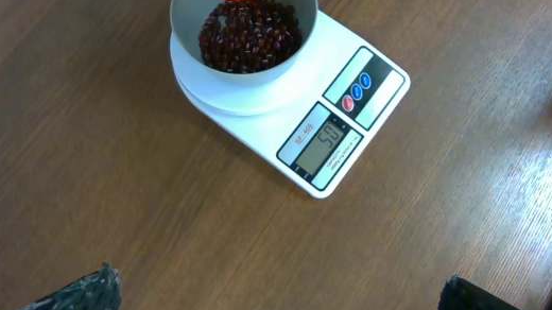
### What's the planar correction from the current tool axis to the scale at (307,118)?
It's 21 millimeters to the right and 26 millimeters down in the gripper's frame.

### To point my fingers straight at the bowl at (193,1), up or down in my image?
The gripper should go up.

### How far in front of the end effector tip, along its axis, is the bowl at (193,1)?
Still 267 millimeters.

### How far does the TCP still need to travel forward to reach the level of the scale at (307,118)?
244 millimeters in the pointing direction.

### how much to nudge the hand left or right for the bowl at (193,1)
It comes to 80 millimeters to the left.

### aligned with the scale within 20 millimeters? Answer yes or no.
No

